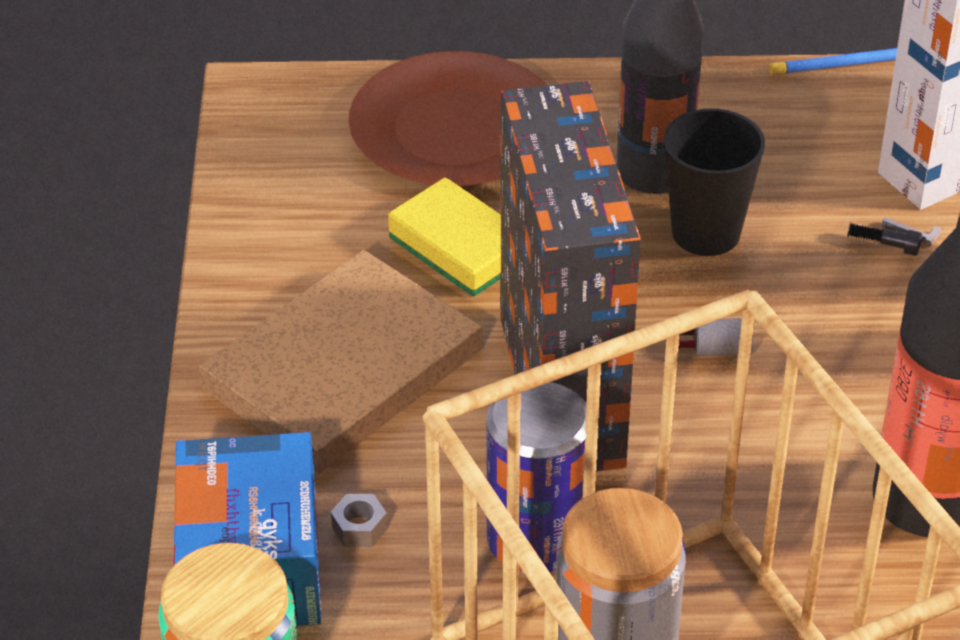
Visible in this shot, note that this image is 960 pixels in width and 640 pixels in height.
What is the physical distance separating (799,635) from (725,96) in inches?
21.61

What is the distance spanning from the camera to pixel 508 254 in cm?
157.0

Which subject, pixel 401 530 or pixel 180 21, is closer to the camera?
pixel 401 530

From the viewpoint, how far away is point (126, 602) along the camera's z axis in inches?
103.23

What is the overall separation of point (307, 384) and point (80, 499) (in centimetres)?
122.5

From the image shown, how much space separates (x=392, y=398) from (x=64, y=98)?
6.019 ft

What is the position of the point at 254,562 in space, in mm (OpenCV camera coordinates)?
(-136, 146, 1365)

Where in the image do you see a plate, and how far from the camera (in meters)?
(437, 116), 1.818 meters

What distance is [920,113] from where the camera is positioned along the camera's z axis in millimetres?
1692

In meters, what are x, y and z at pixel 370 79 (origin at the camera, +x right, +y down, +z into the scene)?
(-0.089, -0.195, 1.836)

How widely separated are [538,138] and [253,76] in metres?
0.457

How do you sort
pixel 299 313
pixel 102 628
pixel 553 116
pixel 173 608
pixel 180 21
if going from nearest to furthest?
pixel 173 608 → pixel 553 116 → pixel 299 313 → pixel 102 628 → pixel 180 21

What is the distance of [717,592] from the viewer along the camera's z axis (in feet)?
4.838

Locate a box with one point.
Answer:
(253, 505)

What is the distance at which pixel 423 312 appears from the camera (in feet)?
5.341

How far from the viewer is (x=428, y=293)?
1.642 metres

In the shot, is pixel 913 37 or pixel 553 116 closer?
pixel 553 116

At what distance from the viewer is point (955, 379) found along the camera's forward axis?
1.402m

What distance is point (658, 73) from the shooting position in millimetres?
1673
